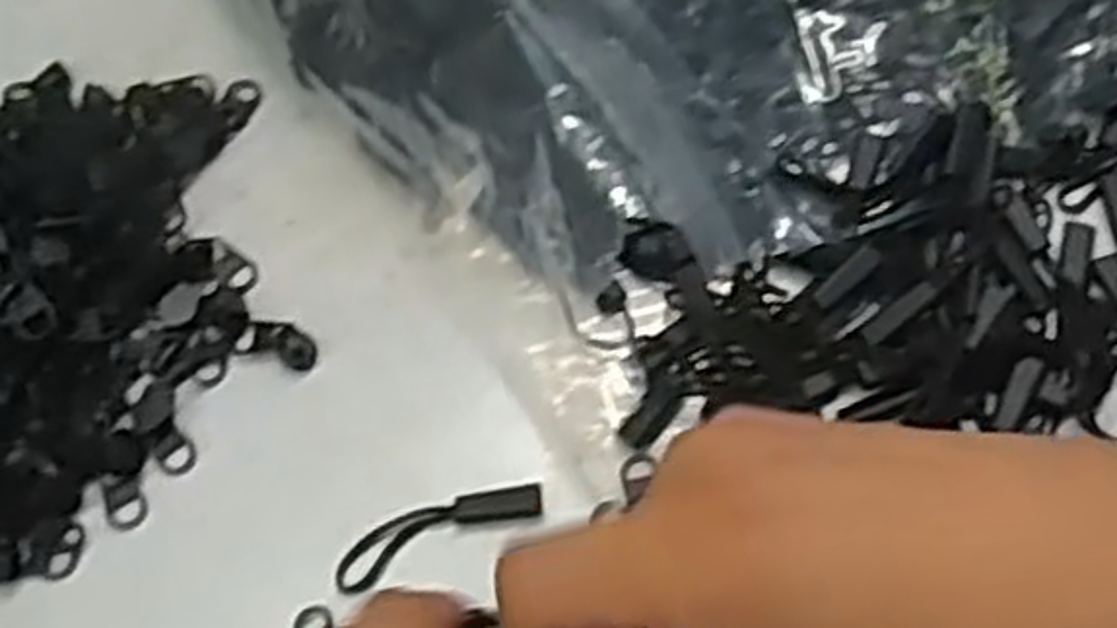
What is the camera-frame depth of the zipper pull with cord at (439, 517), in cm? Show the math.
Edges: (334, 574), (541, 488)
True size across the view ≈ 6.1 cm
Size in pixels = √((541 - 334)² + (574 - 488)²) = 224 px
Focal length ≈ 1320 px
Depth = focal length × true size / size in pixels = 1320 × 6.1 / 224 = 35.9 cm
